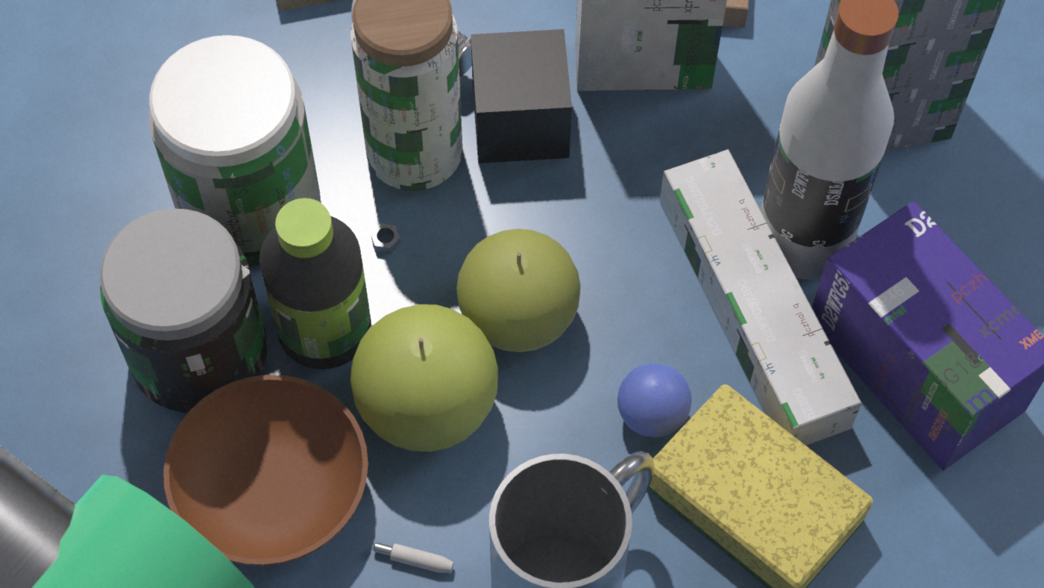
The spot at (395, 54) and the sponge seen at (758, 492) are 12 in apart.
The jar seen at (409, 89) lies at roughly 41 in from the camera.
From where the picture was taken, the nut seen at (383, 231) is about 44 in away.
